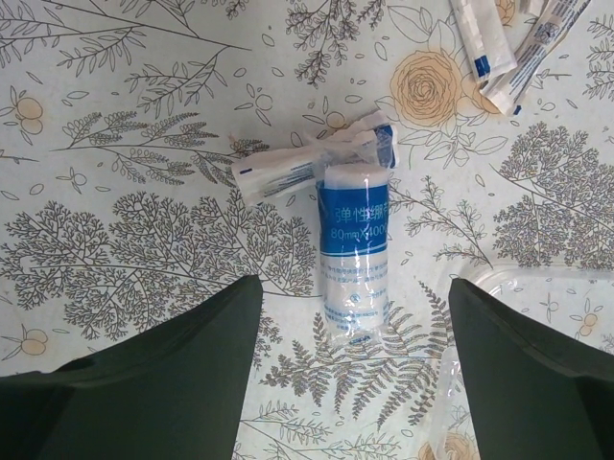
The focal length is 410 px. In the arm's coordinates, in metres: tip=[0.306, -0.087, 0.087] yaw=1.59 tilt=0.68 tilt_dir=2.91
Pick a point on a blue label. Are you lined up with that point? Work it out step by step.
Blue label: pixel (353, 208)
Spot straight below the gripper: (337, 251)
Offset right in the picture ≈ 0.007 m
Offset up in the picture ≈ 0.022 m
Picture right, in the arm's axes = (cos(yaw), sin(yaw)) = (cos(1.59), sin(1.59)) = (-0.019, 1.000)
Picture up, in the arm's axes = (-sin(yaw), cos(yaw)) = (-1.000, -0.019)
Move = offset right × picture right + offset up × picture up = 0.007 × (-0.019, 1.000) + 0.022 × (-1.000, -0.019) = (-0.022, 0.007) m
New position = tip + move = (0.306, -0.087) + (-0.022, 0.007) = (0.284, -0.080) m
Distance to move = √((-0.022)² + 0.007²) = 0.023 m
Lined up (within 0.02 m)? 0.023 ≥ 0.02, so no
